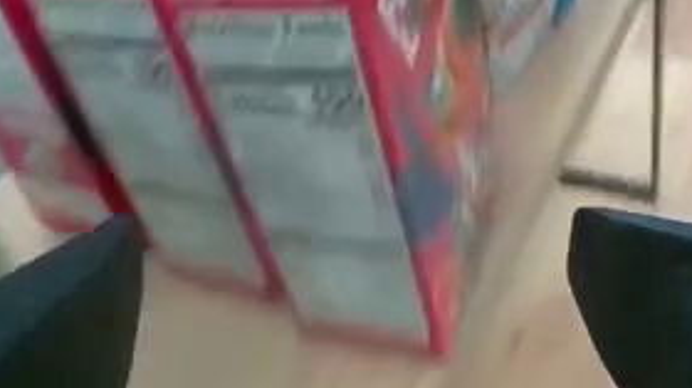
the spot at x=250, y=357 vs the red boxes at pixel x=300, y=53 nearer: red boxes at pixel x=300, y=53
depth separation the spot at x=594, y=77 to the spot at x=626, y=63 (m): 0.244
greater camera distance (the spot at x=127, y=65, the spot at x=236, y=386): spot at x=236, y=386
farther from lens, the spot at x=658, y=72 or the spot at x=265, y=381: spot at x=658, y=72
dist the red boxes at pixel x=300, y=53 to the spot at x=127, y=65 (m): 0.052
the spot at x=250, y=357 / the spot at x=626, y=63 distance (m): 0.395
